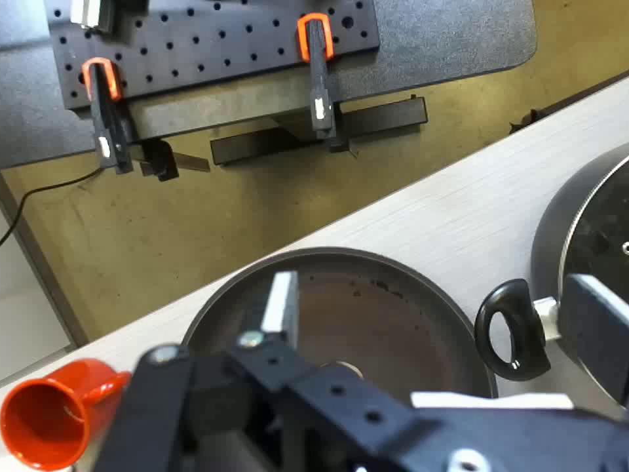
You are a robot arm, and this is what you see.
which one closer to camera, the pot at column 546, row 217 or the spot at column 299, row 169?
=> the pot at column 546, row 217
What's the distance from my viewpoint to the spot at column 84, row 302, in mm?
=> 1612 millimetres
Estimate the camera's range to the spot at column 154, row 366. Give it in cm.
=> 10.5 centimetres
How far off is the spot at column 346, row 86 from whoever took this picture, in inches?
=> 17.7 inches
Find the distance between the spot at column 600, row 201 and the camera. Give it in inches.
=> 14.2 inches
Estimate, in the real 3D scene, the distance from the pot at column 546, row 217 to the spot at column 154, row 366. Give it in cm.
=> 41.9 centimetres
